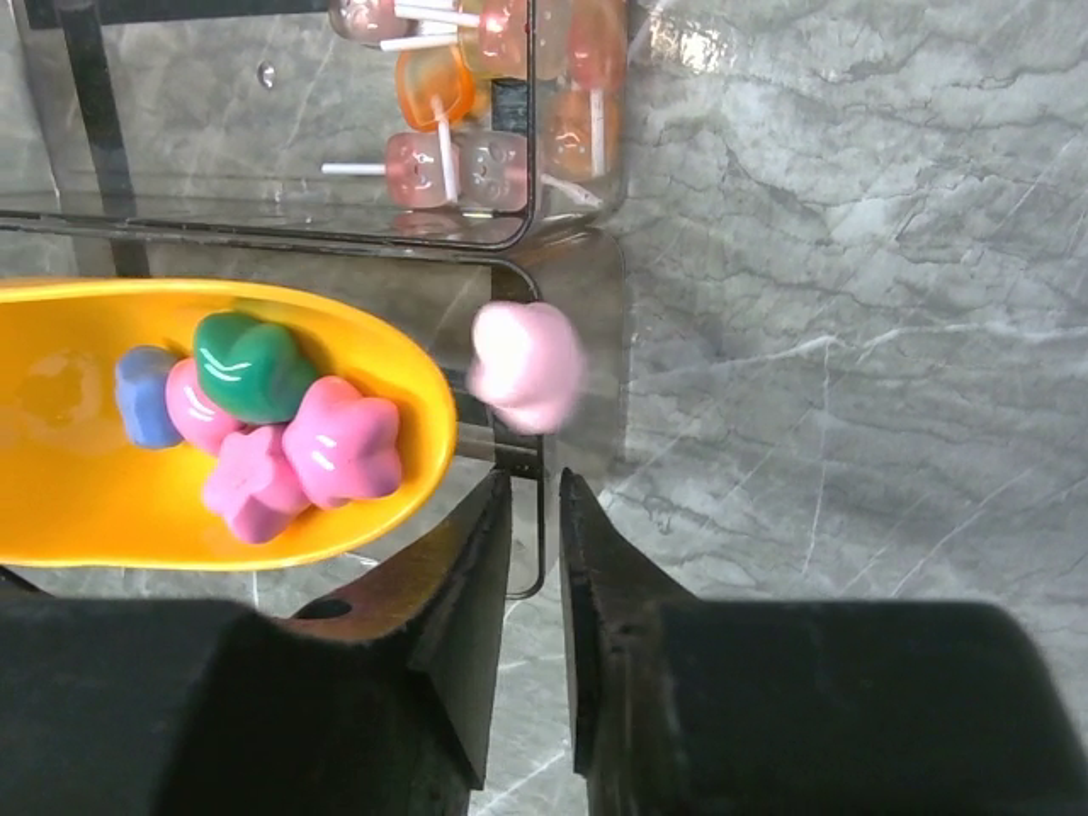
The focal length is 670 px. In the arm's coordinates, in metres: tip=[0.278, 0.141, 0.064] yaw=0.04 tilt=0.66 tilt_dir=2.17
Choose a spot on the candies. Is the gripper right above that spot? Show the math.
Candies: pixel (252, 368)
Spot straight below the gripper: (611, 412)
Offset right in the image ≈ -0.037 m
Offset up in the image ≈ 0.033 m
Image right, in the arm's axes = (cos(yaw), sin(yaw)) = (cos(0.04), sin(0.04)) = (0.999, 0.040)
Image up, in the arm's axes = (-sin(yaw), cos(yaw)) = (-0.040, 0.999)
Move = offset right × image right + offset up × image up = -0.037 × (0.999, 0.040) + 0.033 × (-0.040, 0.999) = (-0.038, 0.031) m
Goal = tip + move = (0.278, 0.141) + (-0.038, 0.031) = (0.240, 0.172) m
Distance to move = √((-0.038)² + 0.031²) = 0.049 m
Lined up (within 0.02 m)? 0.049 ≥ 0.02, so no
